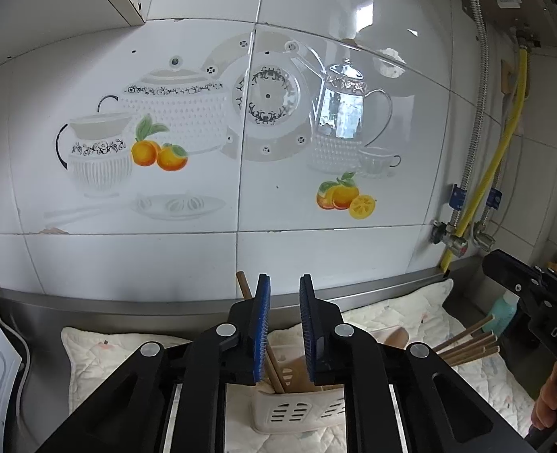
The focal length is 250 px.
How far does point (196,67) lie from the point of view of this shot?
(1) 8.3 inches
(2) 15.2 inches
1
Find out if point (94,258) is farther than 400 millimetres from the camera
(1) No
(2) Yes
1
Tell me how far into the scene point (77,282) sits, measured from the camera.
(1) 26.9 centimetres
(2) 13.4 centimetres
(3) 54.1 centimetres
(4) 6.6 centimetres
1
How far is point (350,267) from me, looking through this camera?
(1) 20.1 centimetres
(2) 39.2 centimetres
2
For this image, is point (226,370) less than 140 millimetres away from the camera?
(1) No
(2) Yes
2
